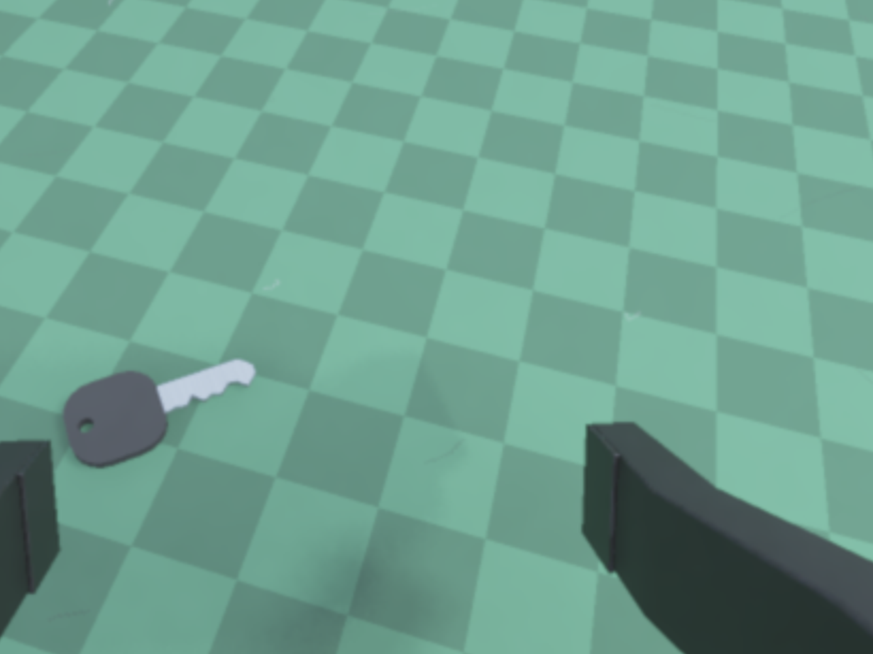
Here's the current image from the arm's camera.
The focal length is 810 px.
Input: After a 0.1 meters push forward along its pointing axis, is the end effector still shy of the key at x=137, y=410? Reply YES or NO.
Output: NO.
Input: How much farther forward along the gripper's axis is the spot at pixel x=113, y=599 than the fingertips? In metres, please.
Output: 0.026
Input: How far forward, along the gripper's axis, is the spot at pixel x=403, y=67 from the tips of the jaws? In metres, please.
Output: 0.176
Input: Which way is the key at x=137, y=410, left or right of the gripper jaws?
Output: left
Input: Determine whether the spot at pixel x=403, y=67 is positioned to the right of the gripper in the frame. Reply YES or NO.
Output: YES.
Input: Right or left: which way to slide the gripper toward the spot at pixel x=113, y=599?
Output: left
